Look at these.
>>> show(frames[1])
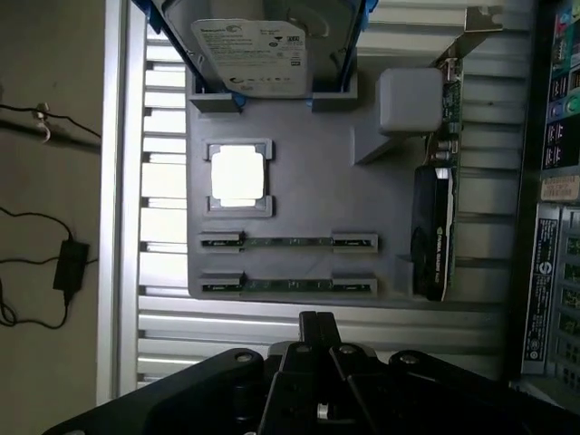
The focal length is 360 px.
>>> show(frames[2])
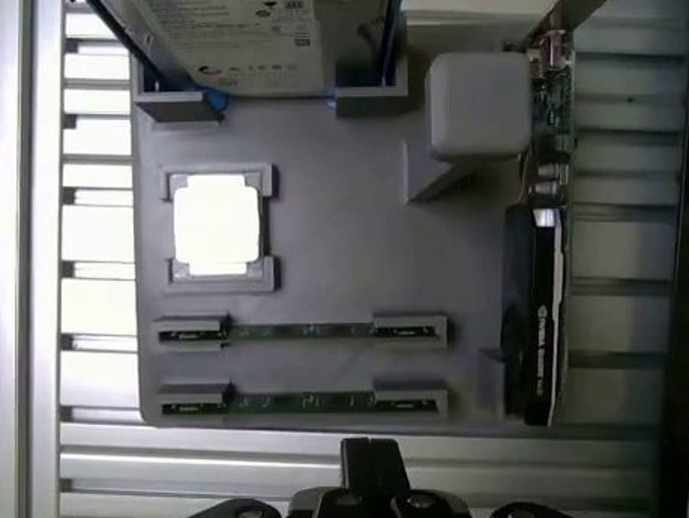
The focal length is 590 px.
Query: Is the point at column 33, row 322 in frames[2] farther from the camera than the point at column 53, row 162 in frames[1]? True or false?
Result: False.
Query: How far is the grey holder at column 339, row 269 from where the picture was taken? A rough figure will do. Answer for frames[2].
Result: 31cm.
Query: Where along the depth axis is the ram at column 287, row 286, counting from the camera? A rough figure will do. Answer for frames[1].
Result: 30cm.
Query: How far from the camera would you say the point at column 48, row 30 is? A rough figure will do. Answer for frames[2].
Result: 32cm.
